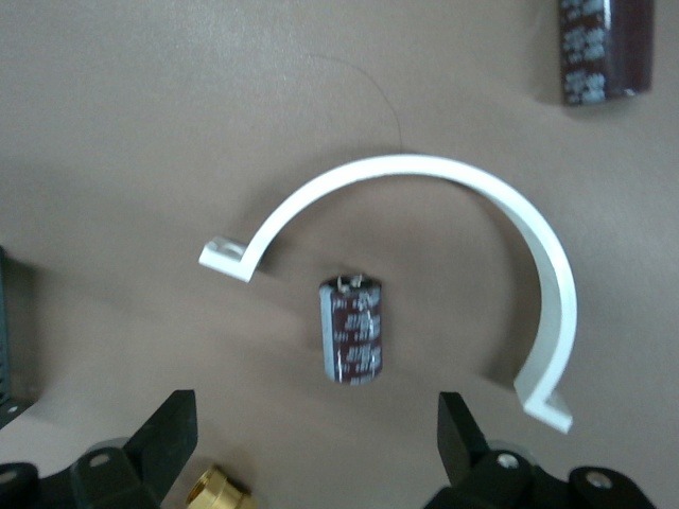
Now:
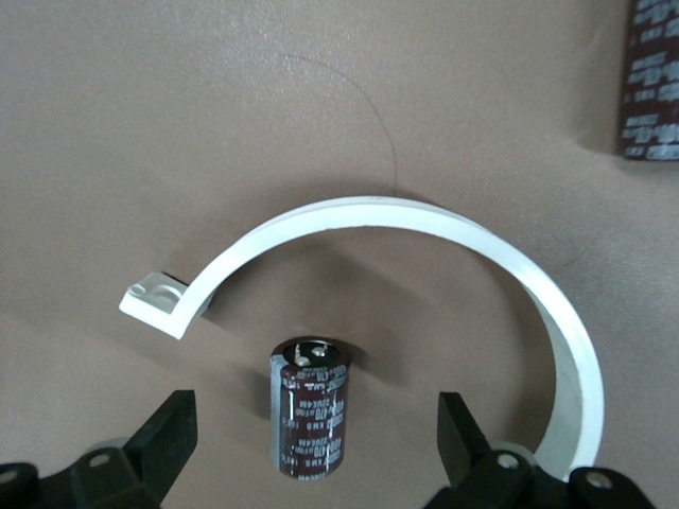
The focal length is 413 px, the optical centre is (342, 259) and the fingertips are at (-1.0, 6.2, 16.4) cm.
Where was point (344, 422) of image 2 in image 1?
[381, 336]
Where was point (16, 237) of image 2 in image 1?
[100, 223]
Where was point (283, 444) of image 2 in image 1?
[336, 356]
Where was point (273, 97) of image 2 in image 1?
[301, 88]
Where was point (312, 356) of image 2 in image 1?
[351, 286]
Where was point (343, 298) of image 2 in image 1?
[369, 240]
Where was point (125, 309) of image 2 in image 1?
[204, 261]
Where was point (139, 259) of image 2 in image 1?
[203, 229]
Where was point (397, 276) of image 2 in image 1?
[410, 217]
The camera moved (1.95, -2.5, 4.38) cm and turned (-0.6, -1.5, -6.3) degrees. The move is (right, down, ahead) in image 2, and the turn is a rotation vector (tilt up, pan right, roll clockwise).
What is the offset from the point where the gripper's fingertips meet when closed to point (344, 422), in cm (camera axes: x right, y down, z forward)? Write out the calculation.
Match in image 1: (381, 336)
Lens distortion: small
Corrected for the turn = (381, 336) rotated by (0.6, 1.5, 6.3) degrees = (383, 336)
Shift in y = 336 − 422 = -86 px
Pixels from centre = 336 − 259 = 77 px
Depth = (focal length × move down − pixels from centre × move ahead) / shift = (413 × (-2.5) − 77 × 4.38) / (-86) = (-1032.5 − 337.26) / (-86) = -1369.76 / (-86) = 15.9 cm
Right of the camera = (x − centre x) × depth / focal length = (344 − 342) × 15.9 / 413 = 0.1 cm
Down from the camera = (y − centre y) × depth / focal length = (422 − 259) × 15.9 / 413 = 6.3 cm
Offset = (right, down, depth) − fingertips = (0.1, 6.3, 15.9) − (-1.0, 6.2, 16.4) = (1.1, 0.1, -0.5) cm
If I closed now, would that point be between the fingertips? yes
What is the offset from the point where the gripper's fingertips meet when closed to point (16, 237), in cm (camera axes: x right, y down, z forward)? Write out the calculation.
Match in image 1: (100, 223)
Lens distortion: small
Corrected for the turn = (100, 223) rotated by (0.6, 1.5, 6.3) degrees = (120, 194)
Shift in x = 120 − 16 = 104 px
Pixels from centre = 120 − 342 = -222 px
Depth = (focal length × move right − pixels from centre × move ahead) / shift = (413 × 1.95 − (-222) × 4.38) / 104 = (805.35 − (-972.36)) / 104 = 1777.71 / 104 = 17.1 cm
Right of the camera ≈ -13.7 cm
Down from the camera ≈ -0.9 cm
Offset = (right, down, depth) − fingertips = (-13.7, -0.9, 17.1) − (-1.0, 6.2, 16.4) = (-12.7, -7.1, 0.7) cm
If I closed now, would that point be between the fingertips? no
